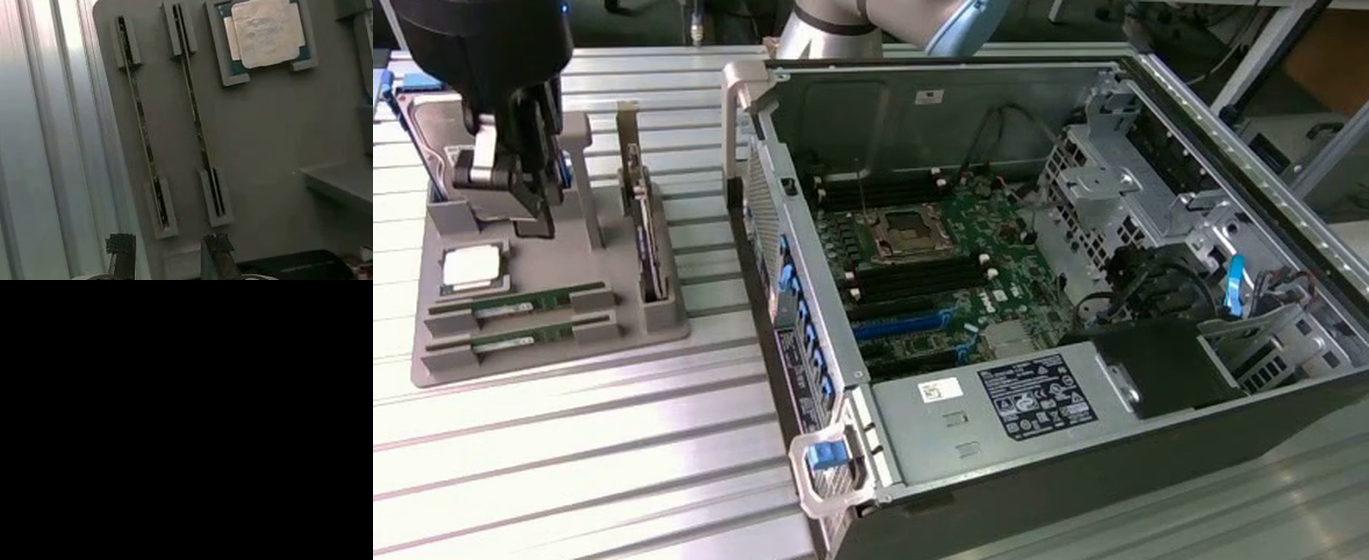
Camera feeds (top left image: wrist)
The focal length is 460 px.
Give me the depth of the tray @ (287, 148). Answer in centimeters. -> 31.7 centimeters.
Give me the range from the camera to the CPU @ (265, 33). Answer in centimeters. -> 29.5 centimeters.
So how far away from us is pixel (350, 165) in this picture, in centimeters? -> 32.3 centimeters.
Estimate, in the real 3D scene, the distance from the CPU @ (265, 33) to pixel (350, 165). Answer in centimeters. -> 10.8 centimeters.
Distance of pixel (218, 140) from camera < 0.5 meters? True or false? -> True.
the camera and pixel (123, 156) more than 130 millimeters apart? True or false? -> True.
